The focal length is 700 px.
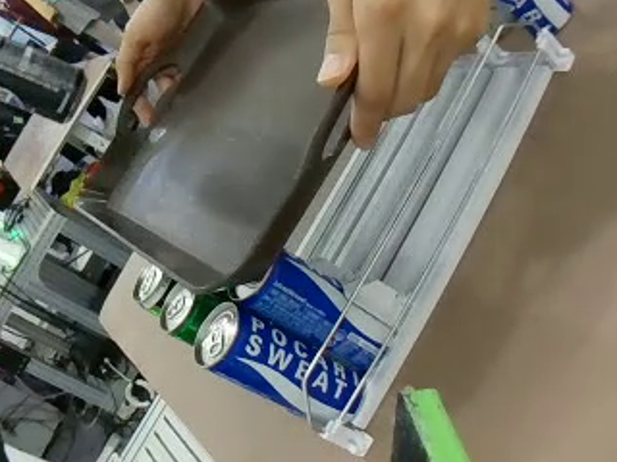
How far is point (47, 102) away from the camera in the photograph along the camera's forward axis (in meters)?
0.606

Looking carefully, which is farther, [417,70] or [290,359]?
[290,359]

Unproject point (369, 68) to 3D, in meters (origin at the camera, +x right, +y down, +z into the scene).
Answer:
(0.033, -0.086, 0.366)

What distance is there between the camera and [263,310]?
0.490 metres

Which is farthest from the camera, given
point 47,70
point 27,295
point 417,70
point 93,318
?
point 93,318

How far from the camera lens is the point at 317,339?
51.4 centimetres

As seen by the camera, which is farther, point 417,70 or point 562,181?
point 562,181

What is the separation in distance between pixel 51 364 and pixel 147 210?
8.005 ft

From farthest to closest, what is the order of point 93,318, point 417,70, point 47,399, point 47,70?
point 47,399 → point 93,318 → point 47,70 → point 417,70

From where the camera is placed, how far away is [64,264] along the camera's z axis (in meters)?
2.872

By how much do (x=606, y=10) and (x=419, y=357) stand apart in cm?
34.0

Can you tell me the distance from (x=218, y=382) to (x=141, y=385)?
6.872ft

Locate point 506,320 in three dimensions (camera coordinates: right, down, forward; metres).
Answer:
(0.142, 0.063, 0.487)

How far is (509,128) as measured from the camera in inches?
22.62

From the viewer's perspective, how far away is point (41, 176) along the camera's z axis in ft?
7.789

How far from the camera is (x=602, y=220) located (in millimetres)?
464

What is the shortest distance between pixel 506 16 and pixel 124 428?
2.544 meters

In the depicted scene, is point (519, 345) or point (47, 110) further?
point (47, 110)

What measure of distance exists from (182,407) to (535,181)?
0.455 metres

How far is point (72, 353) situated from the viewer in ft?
9.608

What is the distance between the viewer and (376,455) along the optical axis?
50.9 centimetres

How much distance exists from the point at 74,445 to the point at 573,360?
304.9 centimetres

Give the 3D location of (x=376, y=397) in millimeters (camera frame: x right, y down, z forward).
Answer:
(55, 130, 538)
